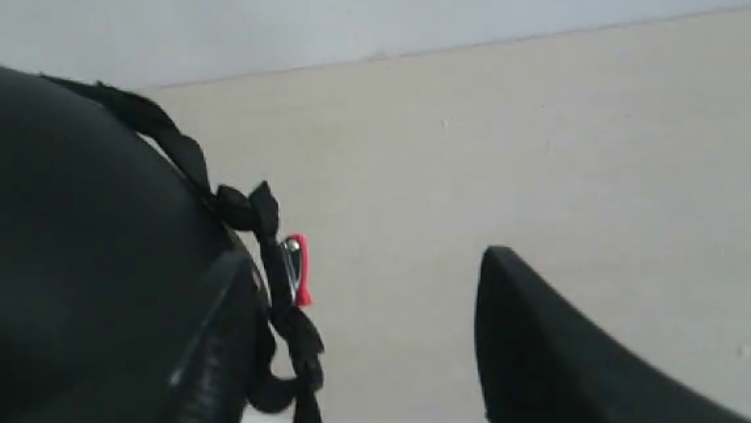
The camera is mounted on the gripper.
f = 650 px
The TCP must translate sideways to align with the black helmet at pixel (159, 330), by 1.1 inches left.
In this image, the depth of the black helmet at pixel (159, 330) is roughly 3.4 inches.
